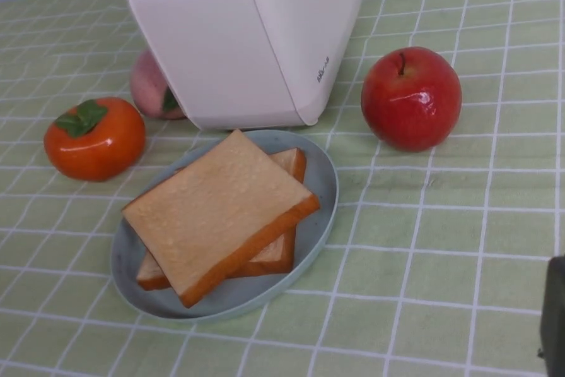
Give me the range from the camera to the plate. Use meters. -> about 0.409 meters
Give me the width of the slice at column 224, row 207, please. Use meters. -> about 0.113 meters
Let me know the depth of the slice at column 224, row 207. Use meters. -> about 0.433 meters
